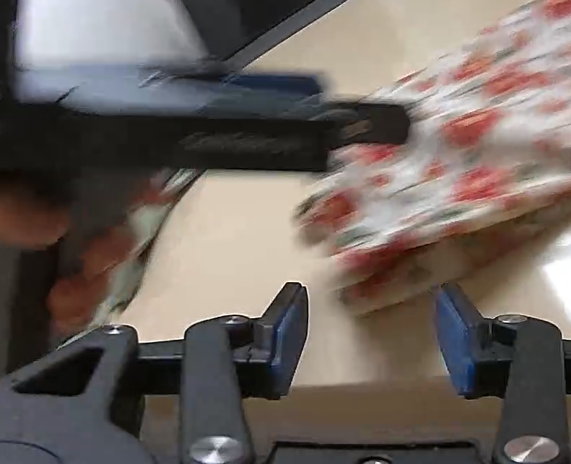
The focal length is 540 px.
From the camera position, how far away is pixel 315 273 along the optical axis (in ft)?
0.84

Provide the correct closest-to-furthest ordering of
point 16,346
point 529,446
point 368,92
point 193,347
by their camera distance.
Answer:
point 529,446 < point 193,347 < point 16,346 < point 368,92

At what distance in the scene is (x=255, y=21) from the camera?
2.507ft

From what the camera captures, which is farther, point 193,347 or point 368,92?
point 368,92

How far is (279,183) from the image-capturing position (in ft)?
1.17

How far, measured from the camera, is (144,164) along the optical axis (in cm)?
15.7

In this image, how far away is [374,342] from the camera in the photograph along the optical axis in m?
0.20

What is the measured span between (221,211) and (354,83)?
0.14 meters

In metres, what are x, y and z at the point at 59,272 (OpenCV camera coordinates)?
(-0.078, 0.015, 0.174)

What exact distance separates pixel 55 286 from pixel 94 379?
11.2 centimetres

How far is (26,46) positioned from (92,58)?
0.344 ft

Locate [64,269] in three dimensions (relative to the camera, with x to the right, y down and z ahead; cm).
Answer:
(-7.6, 1.4, 17.4)

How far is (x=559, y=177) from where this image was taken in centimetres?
17.3

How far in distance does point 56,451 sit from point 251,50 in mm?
734

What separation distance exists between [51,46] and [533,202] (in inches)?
26.45

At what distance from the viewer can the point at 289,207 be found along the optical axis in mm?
319

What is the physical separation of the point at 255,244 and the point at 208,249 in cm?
5.2

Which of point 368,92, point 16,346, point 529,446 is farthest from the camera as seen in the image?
point 368,92

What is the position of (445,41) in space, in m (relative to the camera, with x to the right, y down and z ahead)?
(0.109, -0.131, 0.343)

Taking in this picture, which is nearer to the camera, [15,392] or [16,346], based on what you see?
[15,392]

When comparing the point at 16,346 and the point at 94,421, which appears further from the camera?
the point at 16,346

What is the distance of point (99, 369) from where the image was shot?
0.259ft

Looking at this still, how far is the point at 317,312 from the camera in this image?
232mm
